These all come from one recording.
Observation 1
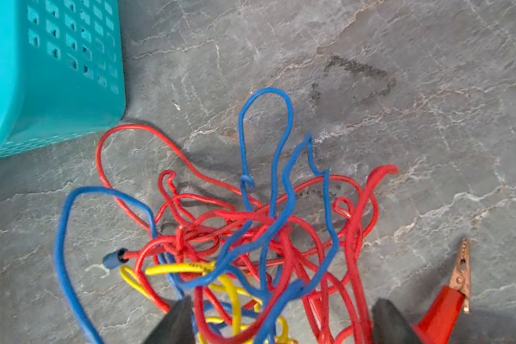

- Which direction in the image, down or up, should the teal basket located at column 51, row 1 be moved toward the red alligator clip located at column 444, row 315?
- down
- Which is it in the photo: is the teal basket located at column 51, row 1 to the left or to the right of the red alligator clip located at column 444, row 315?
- left
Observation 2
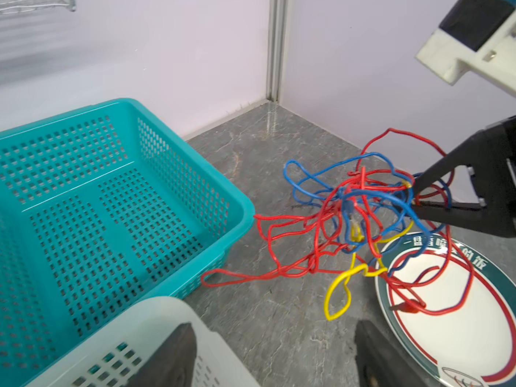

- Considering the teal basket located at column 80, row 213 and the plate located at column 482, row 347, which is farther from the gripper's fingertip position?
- the teal basket
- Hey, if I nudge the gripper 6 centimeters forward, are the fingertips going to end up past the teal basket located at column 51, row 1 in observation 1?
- no
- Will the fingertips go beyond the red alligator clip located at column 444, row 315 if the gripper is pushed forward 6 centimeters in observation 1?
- yes
